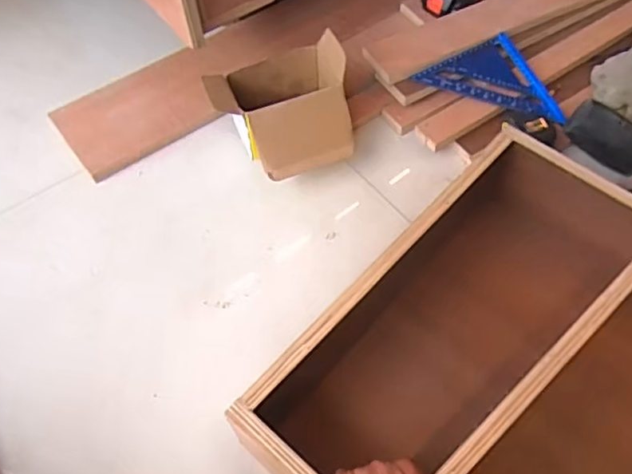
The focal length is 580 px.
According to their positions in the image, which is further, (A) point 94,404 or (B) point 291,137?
(B) point 291,137

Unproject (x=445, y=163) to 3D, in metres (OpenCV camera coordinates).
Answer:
(0.196, -0.112, 0.877)

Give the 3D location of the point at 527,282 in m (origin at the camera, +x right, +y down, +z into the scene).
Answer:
(0.277, 0.060, 0.755)

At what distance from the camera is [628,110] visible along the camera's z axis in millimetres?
858

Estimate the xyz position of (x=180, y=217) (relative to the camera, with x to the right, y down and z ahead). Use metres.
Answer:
(-0.195, -0.028, 0.845)

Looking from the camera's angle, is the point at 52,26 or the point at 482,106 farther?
the point at 52,26

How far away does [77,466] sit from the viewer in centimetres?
66.6

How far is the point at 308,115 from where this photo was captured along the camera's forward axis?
2.669 feet

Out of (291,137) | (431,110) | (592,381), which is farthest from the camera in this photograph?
(431,110)

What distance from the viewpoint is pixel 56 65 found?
105.4cm

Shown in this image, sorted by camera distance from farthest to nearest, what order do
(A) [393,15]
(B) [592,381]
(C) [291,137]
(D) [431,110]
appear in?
(A) [393,15], (D) [431,110], (C) [291,137], (B) [592,381]

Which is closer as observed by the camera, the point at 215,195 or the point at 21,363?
the point at 21,363

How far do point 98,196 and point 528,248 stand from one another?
614mm

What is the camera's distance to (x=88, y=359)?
2.412ft

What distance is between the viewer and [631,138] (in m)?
0.821

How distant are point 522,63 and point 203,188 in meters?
0.533

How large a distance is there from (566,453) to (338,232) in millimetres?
400

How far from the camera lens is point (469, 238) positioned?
2.499ft

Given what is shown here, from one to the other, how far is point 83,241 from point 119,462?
0.318 m

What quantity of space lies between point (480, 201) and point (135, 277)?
475 mm

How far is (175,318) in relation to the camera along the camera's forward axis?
762 millimetres

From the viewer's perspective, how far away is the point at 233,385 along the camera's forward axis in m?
0.719

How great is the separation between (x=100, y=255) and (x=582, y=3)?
0.884 metres
